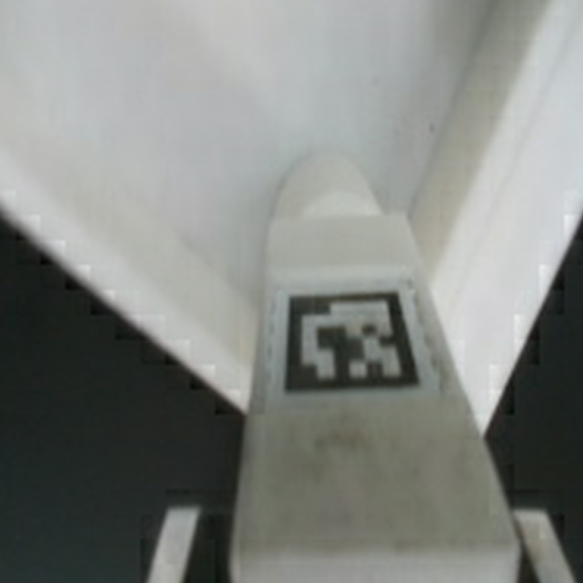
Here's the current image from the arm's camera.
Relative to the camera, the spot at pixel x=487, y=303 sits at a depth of 12.2 centimetres.
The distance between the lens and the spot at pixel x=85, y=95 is 13.2 centimetres.
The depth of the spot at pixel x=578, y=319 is 15.6 centimetres.
